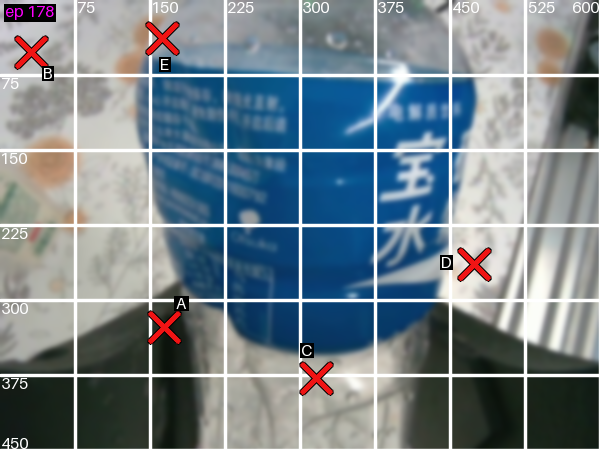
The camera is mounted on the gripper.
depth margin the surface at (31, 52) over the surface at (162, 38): 279 millimeters
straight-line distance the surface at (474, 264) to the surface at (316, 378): 322 millimeters
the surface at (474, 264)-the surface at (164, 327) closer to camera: the surface at (164, 327)
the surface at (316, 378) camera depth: 77 millimeters
